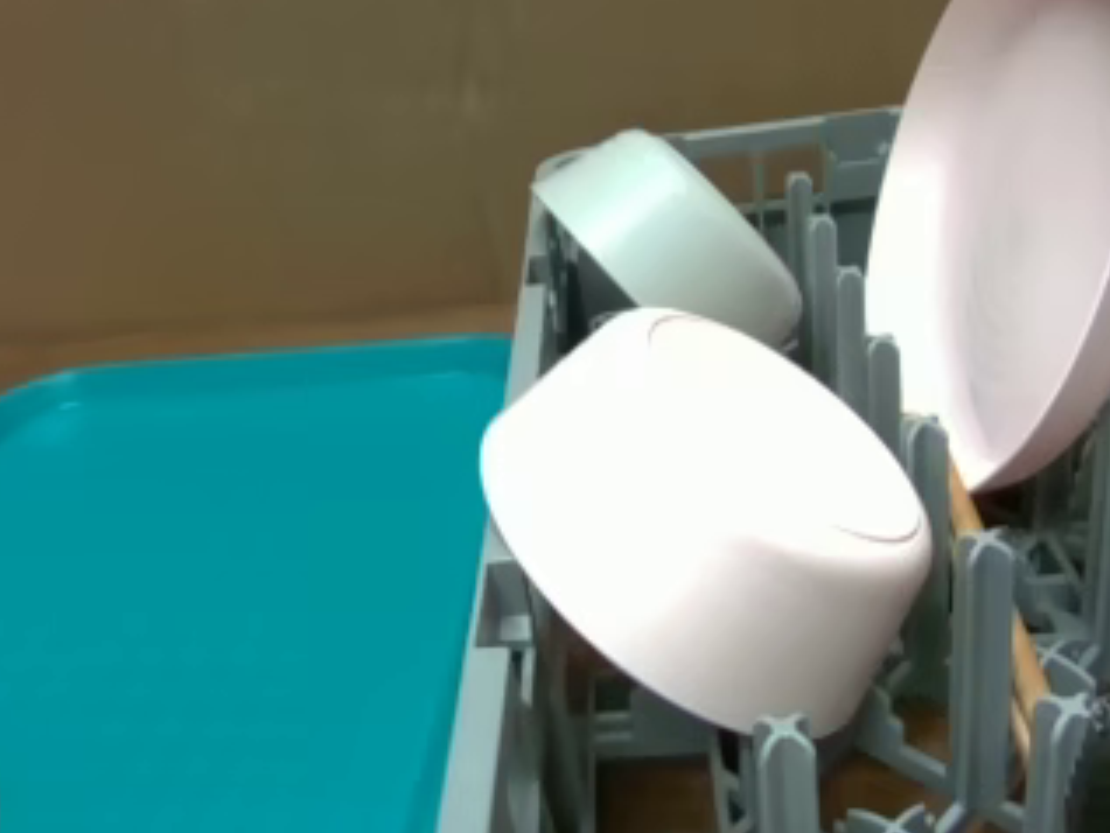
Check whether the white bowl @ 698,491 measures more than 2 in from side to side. Yes.
